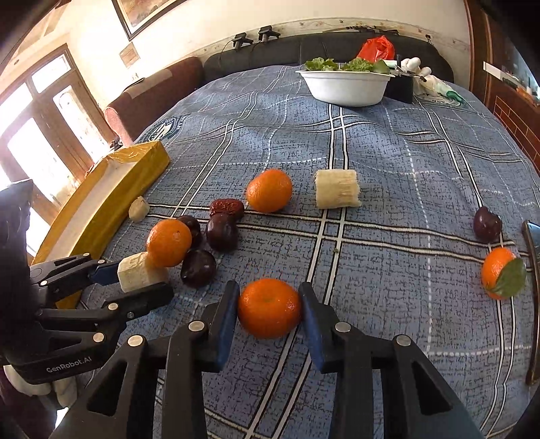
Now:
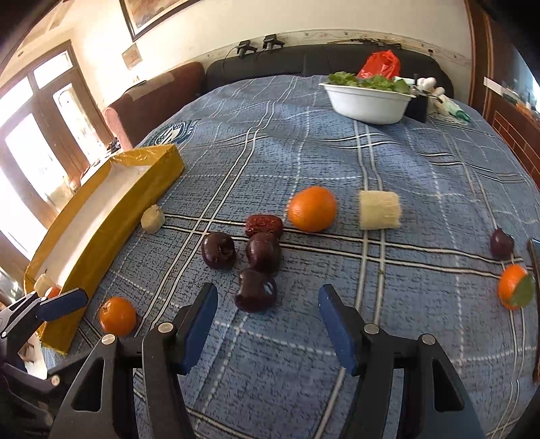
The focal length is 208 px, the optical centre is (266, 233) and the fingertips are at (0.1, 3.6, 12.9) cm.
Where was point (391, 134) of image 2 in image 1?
[370, 115]
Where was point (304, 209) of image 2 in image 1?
[258, 191]
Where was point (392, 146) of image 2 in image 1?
[365, 126]
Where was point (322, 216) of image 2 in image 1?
[275, 197]
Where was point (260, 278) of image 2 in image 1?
[202, 257]
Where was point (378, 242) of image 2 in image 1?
[337, 221]
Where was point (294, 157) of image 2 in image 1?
[265, 144]
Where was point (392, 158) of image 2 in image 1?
[365, 138]
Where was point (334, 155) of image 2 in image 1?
[304, 139]
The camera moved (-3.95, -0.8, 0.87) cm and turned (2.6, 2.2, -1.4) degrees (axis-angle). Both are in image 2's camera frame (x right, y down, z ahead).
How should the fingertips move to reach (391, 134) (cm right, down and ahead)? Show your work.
Match in image 1: (370, 115)
Lens distortion: too large to triangulate
Estimated depth ≈ 23.0 cm
Right of the camera ≈ 17.6 cm
Down from the camera ≈ -14.0 cm
From the fingertips = (right, down, depth) - fingertips = (17.6, -14.0, 23.0) - (0.1, 3.6, 12.9) = (17.5, -17.6, 10.1) cm
Between the fingers? no
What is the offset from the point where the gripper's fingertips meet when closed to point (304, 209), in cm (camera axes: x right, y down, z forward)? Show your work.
Match in image 1: (258, 191)
Lens distortion: small
Without the rotation = (258, 191) rotated by (-2.6, -2.2, 1.4) degrees = (251, 200)
Shift in x = 251 - 304 = -53 px
Pixels from centre = 251 - 266 = -15 px
Depth = (focal length × move right - pixels from centre × move ahead) / shift = (208 × (-3.95) - (-15) × 0.87) / (-53) = (-821.6 - (-13.05)) / (-53) = -808.55 / (-53) = 15.3 cm
Right of the camera = (x - centre x) × depth / focal length = (304 - 266) × 15.3 / 208 = 2.8 cm
Down from the camera = (y - centre y) × depth / focal length = (209 - 233) × 15.3 / 208 = -1.8 cm
From the fingertips = (right, down, depth) - fingertips = (2.8, -1.8, 15.3) - (0.1, 3.6, 12.9) = (2.7, -5.4, 2.4) cm
Between the fingers? no
